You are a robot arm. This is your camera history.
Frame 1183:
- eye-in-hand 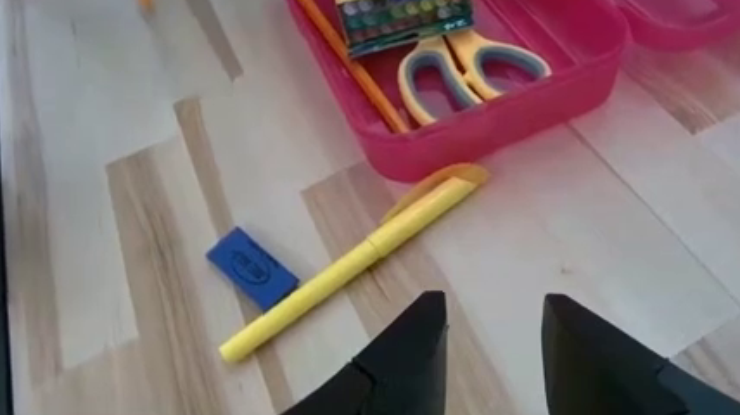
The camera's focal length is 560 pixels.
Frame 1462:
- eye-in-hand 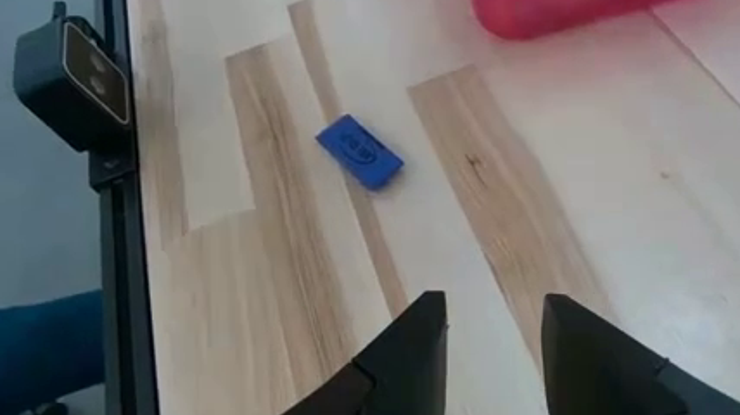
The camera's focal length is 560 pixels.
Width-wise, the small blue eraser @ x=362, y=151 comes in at 2.1 centimetres.
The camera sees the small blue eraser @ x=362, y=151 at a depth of 26.1 centimetres.
